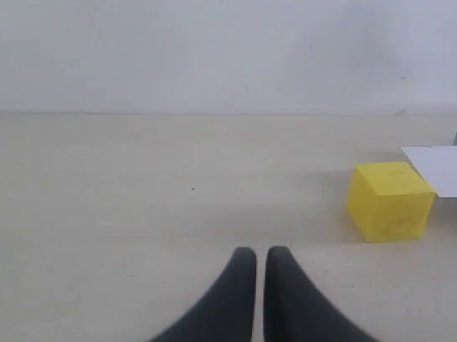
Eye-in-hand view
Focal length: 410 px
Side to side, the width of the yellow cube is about 8.9 centimetres.
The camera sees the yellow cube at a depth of 38.9 centimetres.
